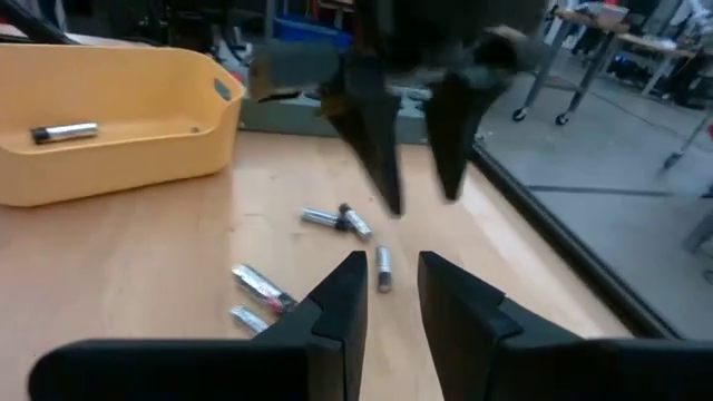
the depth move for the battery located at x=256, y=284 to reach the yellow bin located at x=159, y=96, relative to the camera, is farther
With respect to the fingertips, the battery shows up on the left side of the frame.
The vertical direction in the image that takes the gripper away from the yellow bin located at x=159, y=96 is down.
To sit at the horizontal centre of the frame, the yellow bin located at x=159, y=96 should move right.
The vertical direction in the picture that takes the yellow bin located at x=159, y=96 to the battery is down.
